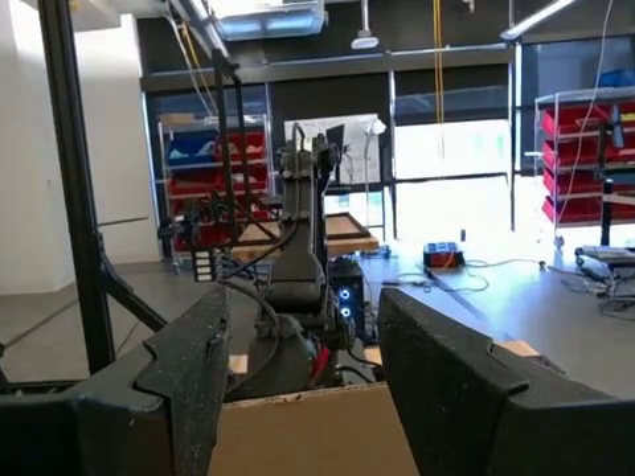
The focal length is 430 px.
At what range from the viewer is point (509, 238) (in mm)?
4894

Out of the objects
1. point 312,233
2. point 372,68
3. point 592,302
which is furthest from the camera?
point 372,68

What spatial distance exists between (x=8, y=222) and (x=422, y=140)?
4358 mm

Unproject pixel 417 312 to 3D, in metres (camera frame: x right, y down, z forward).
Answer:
(0.020, 0.015, 0.091)

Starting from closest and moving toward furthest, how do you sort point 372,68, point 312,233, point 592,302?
point 312,233 → point 592,302 → point 372,68

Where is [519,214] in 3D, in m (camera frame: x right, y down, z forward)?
(2.143, -0.249, 4.851)

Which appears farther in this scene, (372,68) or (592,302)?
(372,68)

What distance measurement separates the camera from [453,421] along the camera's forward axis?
73 mm

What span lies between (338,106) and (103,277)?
4.242 metres

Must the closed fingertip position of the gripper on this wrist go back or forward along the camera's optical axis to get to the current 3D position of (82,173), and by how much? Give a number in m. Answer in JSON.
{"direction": "forward", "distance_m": 0.531}

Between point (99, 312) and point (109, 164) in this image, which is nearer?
point (99, 312)

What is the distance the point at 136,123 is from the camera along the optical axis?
448.6 centimetres

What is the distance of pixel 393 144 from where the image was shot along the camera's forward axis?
4.644m

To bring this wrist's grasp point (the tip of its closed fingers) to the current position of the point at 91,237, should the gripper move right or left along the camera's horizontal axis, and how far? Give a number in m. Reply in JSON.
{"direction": "left", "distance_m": 0.359}

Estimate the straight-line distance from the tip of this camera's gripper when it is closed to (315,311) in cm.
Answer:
38.3

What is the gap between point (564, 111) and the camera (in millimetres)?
4352

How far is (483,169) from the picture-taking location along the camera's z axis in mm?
4754

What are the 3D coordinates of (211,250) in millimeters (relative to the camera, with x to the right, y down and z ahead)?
(-653, 76, 2573)

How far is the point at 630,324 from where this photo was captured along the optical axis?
3.112 m

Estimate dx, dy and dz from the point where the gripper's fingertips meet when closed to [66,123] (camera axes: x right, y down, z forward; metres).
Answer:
(-0.383, -0.194, 0.511)

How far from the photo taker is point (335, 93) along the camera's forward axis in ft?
15.053

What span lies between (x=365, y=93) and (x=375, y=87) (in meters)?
0.111

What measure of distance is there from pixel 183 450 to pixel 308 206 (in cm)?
48.1

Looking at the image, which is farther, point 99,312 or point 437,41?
point 437,41

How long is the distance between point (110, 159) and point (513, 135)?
4317 millimetres

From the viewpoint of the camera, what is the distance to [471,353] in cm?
7.4

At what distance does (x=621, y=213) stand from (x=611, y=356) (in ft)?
6.124
